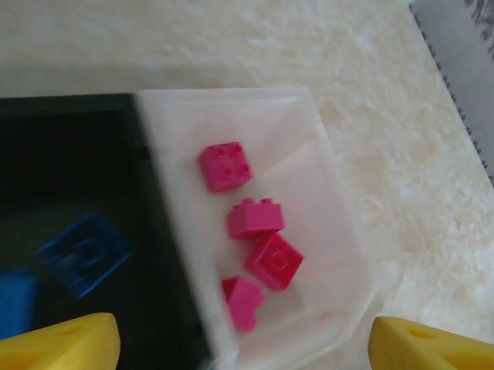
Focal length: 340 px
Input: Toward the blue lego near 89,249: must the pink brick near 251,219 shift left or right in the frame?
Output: left
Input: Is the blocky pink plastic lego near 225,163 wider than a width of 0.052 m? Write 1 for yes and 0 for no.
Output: 0
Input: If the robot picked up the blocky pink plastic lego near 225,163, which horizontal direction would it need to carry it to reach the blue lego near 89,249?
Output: left
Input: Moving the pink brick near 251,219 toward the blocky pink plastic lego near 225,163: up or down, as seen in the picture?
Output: up
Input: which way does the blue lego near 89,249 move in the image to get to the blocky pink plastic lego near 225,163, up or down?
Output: up
